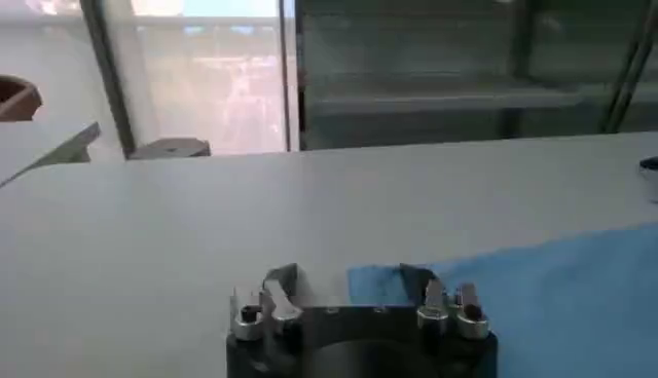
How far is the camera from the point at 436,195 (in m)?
0.329

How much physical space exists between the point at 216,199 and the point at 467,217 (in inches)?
8.98

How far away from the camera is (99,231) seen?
0.271 metres

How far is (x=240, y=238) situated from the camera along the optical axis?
264 millimetres

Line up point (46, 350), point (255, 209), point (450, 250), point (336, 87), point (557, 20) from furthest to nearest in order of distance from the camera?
point (557, 20) > point (336, 87) > point (255, 209) > point (450, 250) > point (46, 350)

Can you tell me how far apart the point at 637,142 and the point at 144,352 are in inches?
24.92

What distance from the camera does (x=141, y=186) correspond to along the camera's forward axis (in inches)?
13.45

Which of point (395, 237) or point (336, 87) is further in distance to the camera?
point (336, 87)

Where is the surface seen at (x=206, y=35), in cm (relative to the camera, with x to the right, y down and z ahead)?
(-48.9, -62.4, 133.2)

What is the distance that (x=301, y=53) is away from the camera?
787mm

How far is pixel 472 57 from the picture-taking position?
52.63 inches

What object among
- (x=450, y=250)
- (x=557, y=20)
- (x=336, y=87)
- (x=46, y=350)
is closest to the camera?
(x=46, y=350)

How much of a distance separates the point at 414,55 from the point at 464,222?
3.842 ft

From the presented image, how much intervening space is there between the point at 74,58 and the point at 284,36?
0.837m

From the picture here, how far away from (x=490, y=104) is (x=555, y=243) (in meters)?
0.896

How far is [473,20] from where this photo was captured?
4.177ft

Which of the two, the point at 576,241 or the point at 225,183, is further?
the point at 225,183

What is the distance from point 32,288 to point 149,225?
8.3 cm

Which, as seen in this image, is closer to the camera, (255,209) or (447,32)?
(255,209)

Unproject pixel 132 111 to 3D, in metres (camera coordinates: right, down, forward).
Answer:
(-0.846, -0.350, 1.439)

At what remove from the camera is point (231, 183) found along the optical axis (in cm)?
35.1

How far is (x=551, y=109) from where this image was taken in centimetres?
123.9

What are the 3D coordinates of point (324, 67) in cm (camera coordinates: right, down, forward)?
(-2.1, -47.0, 126.4)
